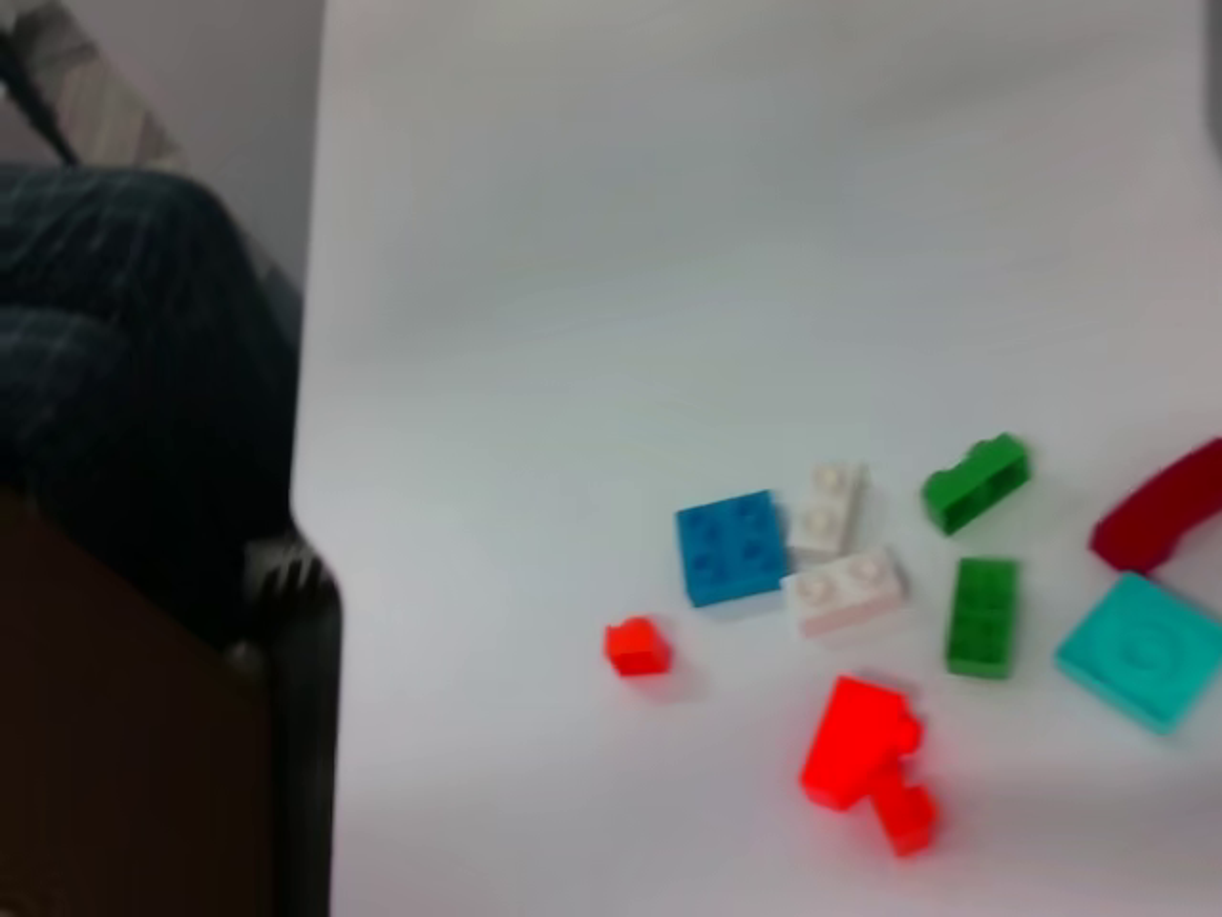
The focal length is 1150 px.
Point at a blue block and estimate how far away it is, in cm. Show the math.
Position in the image: (1142, 650)
Endpoints: (1110, 701), (1178, 598)
Size in pixels = √((1178 - 1110)² + (701 - 598)²) = 123 px
Real size ≈ 3.3 cm
Distance from the camera = focal length × real size / size in pixels = 1150 × 3.3 / 123 = 30.9 cm
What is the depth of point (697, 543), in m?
0.355
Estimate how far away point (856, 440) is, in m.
0.370
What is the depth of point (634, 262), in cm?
45.3
